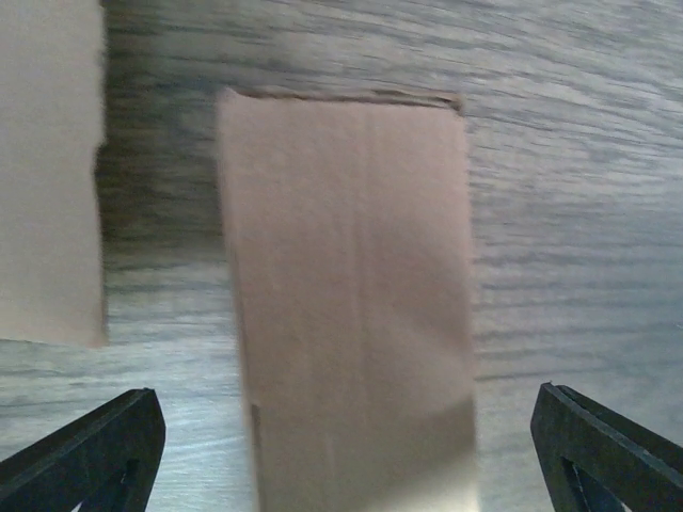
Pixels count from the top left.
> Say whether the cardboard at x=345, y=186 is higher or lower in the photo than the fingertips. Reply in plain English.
The cardboard at x=345, y=186 is higher in the photo.
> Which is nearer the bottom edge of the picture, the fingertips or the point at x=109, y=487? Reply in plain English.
The point at x=109, y=487 is closer to the bottom edge than the fingertips.
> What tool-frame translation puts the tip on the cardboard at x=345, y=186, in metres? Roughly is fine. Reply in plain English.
Should be 0.00 meters to the left, 0.05 meters up and 0.01 meters forward.
